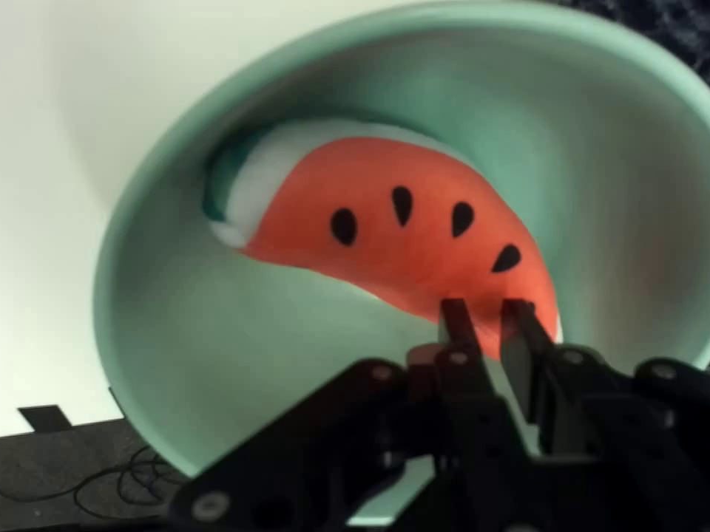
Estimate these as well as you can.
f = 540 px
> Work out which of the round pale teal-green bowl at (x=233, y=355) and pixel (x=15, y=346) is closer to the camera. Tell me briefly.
Looks like the round pale teal-green bowl at (x=233, y=355).
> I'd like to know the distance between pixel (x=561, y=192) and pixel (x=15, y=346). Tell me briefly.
That's roughly 22.9 cm.
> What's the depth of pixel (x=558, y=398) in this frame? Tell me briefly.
Looks like 11.5 cm.
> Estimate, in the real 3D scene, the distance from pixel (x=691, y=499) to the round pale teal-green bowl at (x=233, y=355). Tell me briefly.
That's roughly 13.7 cm.
